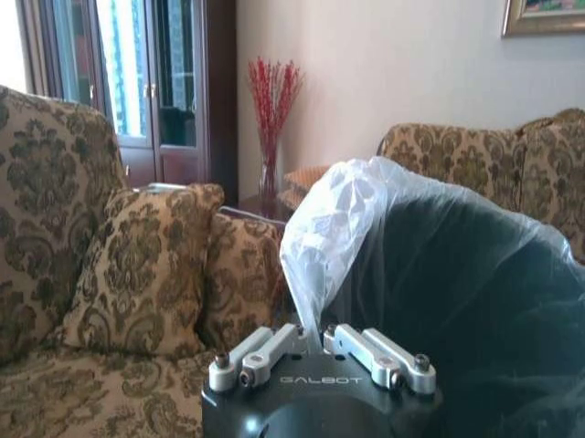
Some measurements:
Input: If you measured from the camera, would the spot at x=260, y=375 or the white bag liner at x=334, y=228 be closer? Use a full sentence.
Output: Of the spot at x=260, y=375 and the white bag liner at x=334, y=228, nearest the camera position is the spot at x=260, y=375.
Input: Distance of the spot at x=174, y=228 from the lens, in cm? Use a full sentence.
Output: In this image, the depth of the spot at x=174, y=228 is roughly 85.3 cm.
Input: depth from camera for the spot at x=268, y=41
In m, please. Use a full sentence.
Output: The spot at x=268, y=41 lies at roughly 2.242 m from the camera.
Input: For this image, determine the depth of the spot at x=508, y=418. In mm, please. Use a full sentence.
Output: Looking through the camera, the spot at x=508, y=418 is about 231 mm away.
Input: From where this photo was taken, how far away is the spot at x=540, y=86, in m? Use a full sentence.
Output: Looking through the camera, the spot at x=540, y=86 is about 1.771 m away.
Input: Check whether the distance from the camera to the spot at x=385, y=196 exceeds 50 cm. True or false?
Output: false
